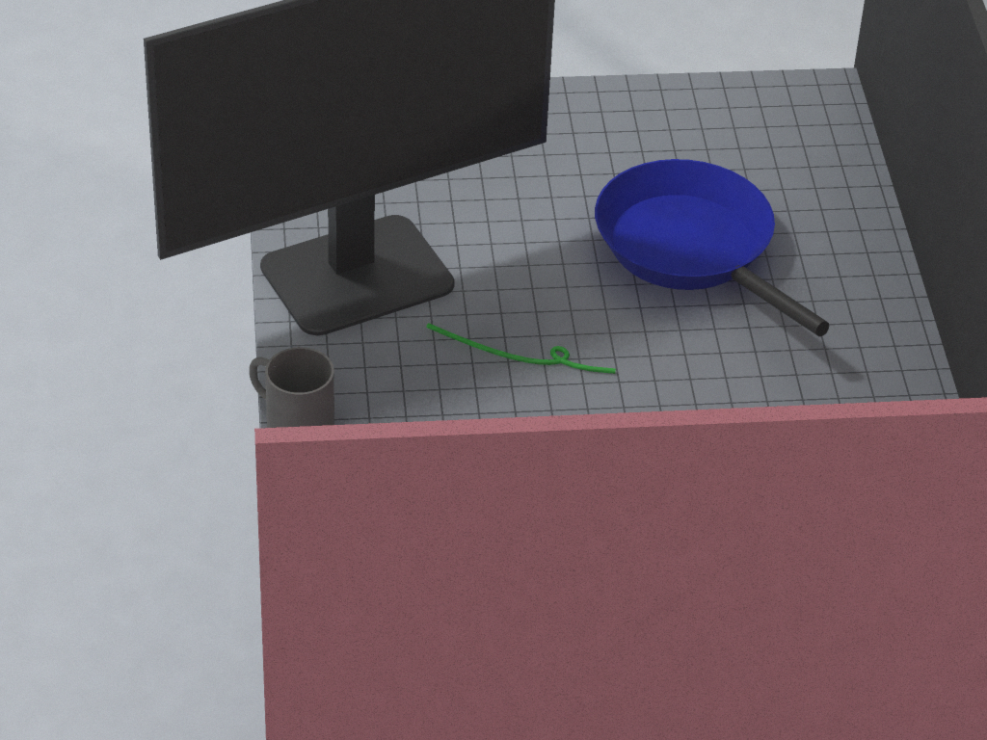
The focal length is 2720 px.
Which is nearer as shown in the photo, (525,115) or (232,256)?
(525,115)

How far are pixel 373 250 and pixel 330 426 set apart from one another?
100.8cm

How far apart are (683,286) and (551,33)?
38.1cm

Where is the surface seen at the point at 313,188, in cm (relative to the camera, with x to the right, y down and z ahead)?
(-22.6, -22.9, 342.3)

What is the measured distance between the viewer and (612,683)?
112.32 inches

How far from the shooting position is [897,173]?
3.715m

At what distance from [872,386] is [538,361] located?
42.6 cm

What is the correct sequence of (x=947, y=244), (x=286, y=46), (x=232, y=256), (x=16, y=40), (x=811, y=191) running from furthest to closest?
(x=16, y=40)
(x=232, y=256)
(x=811, y=191)
(x=947, y=244)
(x=286, y=46)

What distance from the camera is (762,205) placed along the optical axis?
364.5 cm

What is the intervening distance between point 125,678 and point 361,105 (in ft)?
3.678

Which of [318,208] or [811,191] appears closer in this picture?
[318,208]

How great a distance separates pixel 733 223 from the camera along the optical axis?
3.670 m

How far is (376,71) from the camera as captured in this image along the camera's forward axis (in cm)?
334.6

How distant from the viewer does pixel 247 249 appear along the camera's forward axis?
4.776 m

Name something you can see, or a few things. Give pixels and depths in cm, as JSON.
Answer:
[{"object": "monitor", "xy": [338, 134], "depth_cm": 338.4}, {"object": "mug", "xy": [296, 387], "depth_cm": 337.3}]

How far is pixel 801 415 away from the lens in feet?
8.559

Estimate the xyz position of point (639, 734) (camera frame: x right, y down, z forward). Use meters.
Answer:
(0.157, 0.391, 2.917)

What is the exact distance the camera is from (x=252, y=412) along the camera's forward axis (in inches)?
176.47
